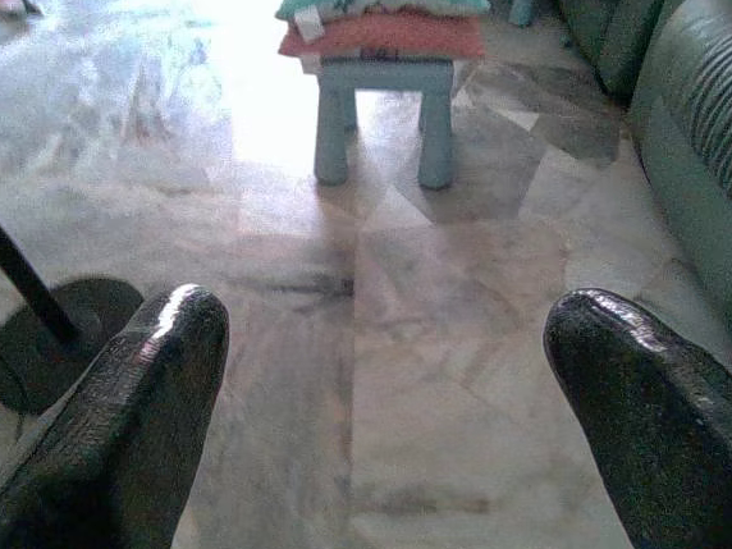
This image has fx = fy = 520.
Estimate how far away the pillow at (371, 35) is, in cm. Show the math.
Actual size ≈ 40.2 cm
Edge pixels: (287, 34), (482, 37)
Size in pixels = √((482 − 287)² + (37 − 34)²) = 195 px
Depth = focal length × actual size ÷ size in pixels = 520 × 40.2 ÷ 195 = 107.2 cm
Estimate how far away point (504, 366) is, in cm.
95.5
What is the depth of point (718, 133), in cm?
86.6
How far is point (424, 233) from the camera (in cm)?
119.5
